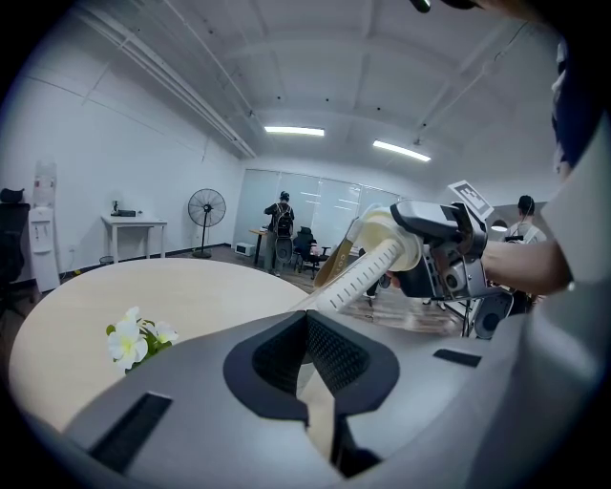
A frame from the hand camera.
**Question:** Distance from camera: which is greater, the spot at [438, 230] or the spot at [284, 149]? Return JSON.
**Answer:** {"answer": "spot at [284, 149]"}

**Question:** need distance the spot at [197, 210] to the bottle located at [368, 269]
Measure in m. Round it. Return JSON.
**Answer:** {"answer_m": 3.1}

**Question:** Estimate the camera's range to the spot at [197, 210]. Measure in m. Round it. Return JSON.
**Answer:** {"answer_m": 2.4}

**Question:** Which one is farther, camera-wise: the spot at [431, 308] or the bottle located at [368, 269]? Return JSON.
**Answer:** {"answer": "spot at [431, 308]"}

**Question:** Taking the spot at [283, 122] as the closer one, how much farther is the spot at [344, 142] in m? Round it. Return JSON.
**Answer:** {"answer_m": 0.4}

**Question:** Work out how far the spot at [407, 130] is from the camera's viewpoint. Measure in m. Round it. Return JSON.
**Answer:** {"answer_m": 2.1}

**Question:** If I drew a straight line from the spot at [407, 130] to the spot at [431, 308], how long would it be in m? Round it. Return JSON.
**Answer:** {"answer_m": 3.6}

